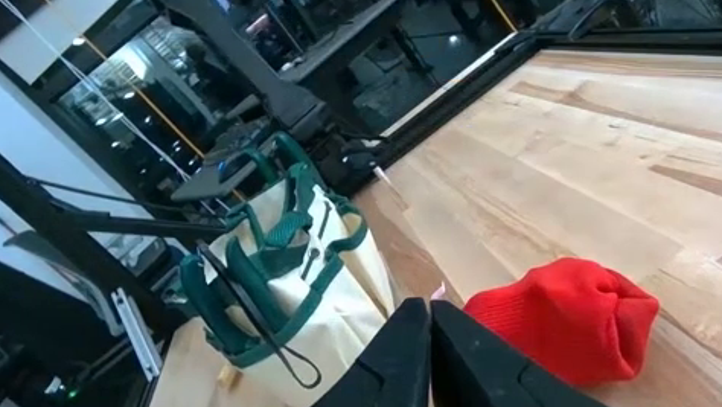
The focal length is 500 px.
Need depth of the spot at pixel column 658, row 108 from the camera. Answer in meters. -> 0.432 meters
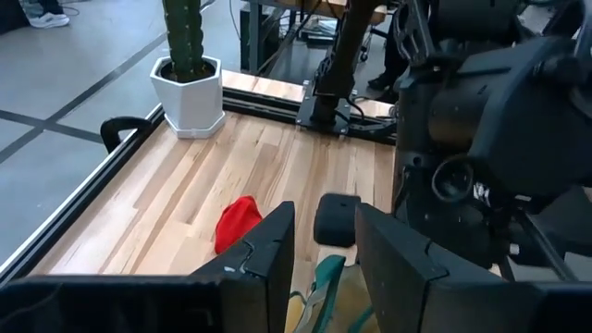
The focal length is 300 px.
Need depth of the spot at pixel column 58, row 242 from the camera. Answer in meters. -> 0.464 meters
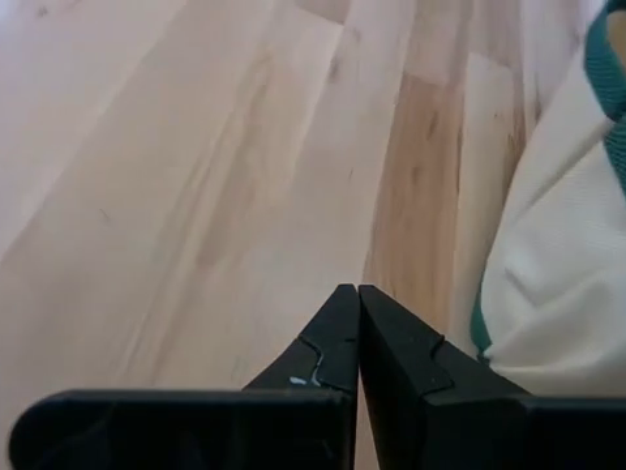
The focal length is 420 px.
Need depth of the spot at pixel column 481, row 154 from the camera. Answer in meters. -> 0.250 meters
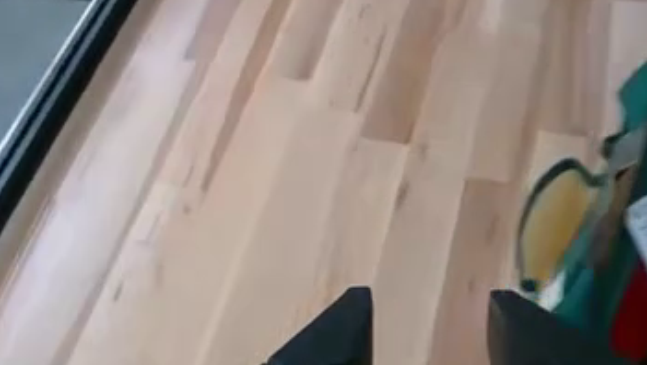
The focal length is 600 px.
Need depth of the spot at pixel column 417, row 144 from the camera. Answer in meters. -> 0.435 meters
